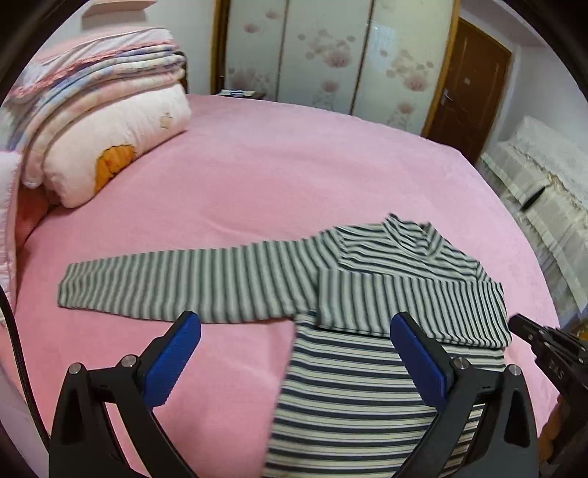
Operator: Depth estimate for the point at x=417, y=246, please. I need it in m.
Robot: 0.42 m
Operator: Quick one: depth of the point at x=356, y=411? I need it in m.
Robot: 0.22 m
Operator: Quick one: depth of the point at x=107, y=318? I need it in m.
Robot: 0.26 m
